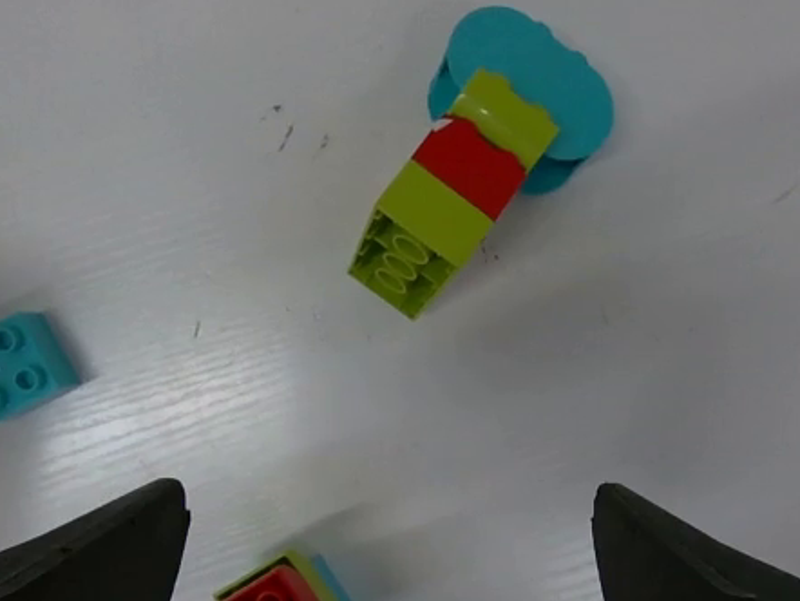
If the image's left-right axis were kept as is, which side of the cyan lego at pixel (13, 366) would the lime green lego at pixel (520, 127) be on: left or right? right
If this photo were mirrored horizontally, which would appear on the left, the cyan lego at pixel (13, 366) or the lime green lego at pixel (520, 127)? the lime green lego
